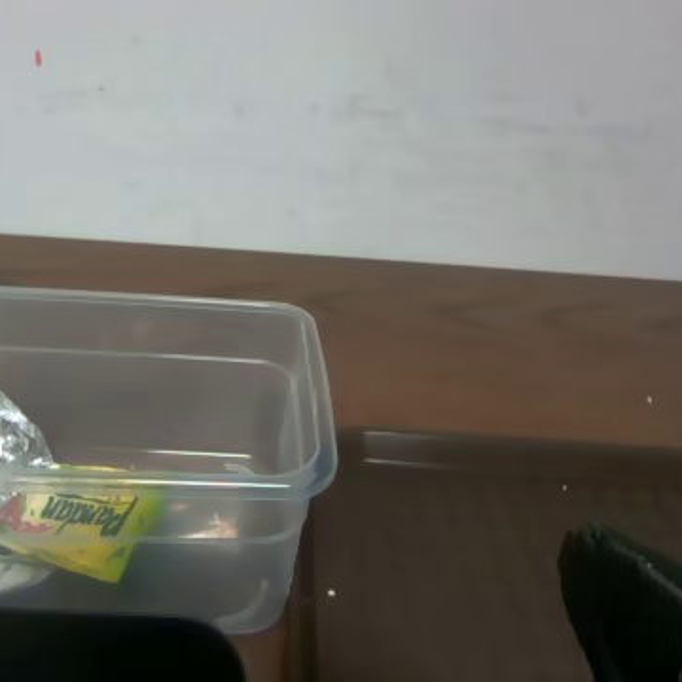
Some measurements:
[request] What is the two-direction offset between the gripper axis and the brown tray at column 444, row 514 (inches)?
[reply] right 3.6in, then down 6.1in
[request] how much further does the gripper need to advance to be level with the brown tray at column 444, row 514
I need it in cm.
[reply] approx. 18.6cm
